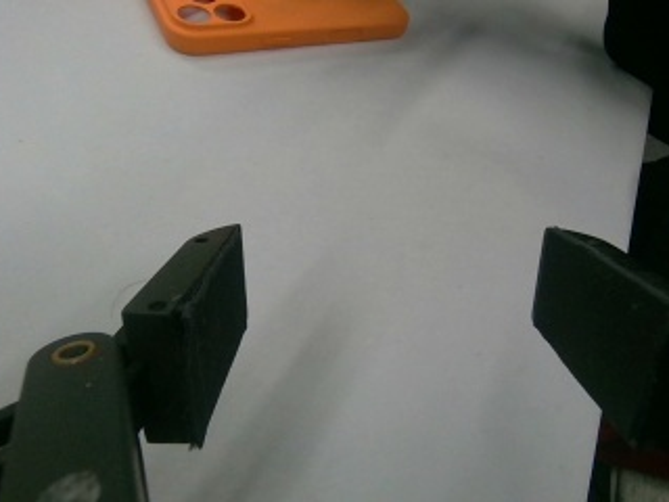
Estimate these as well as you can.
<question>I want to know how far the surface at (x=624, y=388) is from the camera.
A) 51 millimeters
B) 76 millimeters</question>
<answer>B) 76 millimeters</answer>
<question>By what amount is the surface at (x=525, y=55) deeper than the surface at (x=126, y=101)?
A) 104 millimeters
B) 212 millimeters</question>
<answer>A) 104 millimeters</answer>
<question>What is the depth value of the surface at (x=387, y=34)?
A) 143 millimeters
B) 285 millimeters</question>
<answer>B) 285 millimeters</answer>
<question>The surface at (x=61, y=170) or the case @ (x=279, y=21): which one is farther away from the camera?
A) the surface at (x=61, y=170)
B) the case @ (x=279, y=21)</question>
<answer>B) the case @ (x=279, y=21)</answer>
